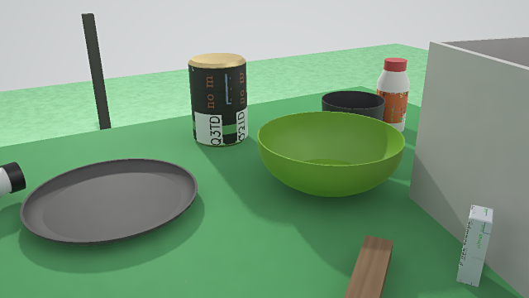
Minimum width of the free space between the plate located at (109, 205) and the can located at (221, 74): 7.9 centimeters
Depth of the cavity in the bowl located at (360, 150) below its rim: 4.9 centimeters
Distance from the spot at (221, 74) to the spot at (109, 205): 20.4 centimeters
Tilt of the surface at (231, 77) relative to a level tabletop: 90°
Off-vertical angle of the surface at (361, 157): 53°
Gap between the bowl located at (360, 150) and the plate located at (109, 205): 7.1 centimeters
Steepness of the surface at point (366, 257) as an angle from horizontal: 0°
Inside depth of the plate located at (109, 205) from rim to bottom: 1.0 centimeters
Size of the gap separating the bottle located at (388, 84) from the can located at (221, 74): 18.2 centimeters
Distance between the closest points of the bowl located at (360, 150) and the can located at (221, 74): 7.3 centimeters
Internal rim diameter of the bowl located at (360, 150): 14.9 centimeters
